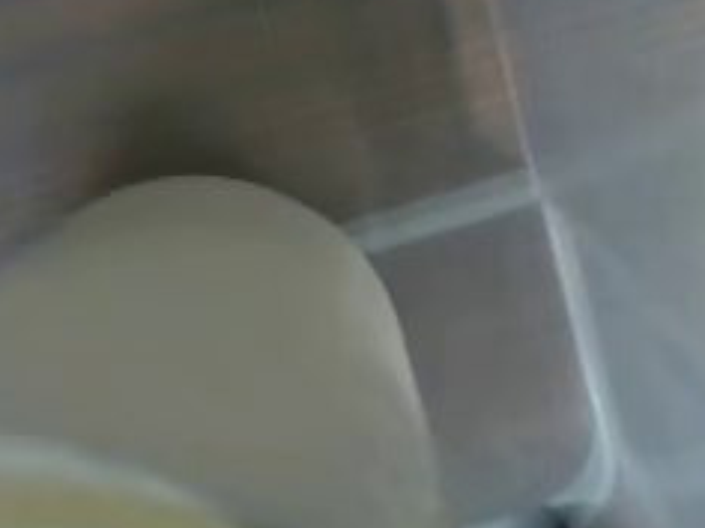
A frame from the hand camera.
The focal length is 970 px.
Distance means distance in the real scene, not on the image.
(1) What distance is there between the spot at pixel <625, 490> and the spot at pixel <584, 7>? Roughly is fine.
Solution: 0.10 metres
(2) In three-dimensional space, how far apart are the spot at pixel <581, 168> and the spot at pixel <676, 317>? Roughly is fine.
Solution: 0.04 metres
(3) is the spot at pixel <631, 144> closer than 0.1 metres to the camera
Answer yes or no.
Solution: No
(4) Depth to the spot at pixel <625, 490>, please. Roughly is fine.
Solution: 0.19 metres
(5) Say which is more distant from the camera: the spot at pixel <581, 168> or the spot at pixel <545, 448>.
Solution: The spot at pixel <545, 448>
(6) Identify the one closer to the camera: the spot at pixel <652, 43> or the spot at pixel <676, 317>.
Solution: The spot at pixel <652, 43>
